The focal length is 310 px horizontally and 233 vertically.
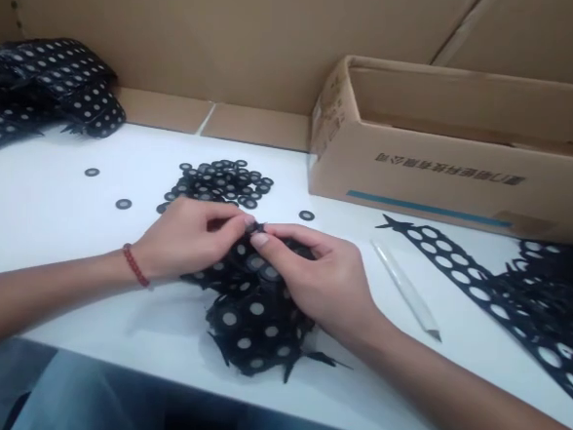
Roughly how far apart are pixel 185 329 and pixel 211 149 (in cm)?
32.9

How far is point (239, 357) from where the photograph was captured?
0.856 ft

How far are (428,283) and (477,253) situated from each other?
0.102 meters

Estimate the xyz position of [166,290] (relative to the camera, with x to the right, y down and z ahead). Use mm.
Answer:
(-112, 94, 296)

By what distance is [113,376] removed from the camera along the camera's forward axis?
1.327ft

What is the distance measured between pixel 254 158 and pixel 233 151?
37mm

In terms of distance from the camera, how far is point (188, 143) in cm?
47.0

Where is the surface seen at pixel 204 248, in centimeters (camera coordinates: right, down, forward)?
(-6.2, 3.4, 24.2)

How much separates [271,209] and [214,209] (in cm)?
16.0

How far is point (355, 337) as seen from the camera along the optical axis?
0.260 meters

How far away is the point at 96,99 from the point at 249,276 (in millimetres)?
396

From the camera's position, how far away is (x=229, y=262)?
273 mm

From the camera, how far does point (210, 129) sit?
0.513 m

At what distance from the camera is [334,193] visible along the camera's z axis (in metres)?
0.450

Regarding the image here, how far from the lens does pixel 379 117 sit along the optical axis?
2.025ft

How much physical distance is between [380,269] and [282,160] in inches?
9.20

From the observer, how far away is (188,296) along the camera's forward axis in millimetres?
299

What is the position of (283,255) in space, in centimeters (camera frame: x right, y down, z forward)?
(-0.5, 4.1, 26.7)
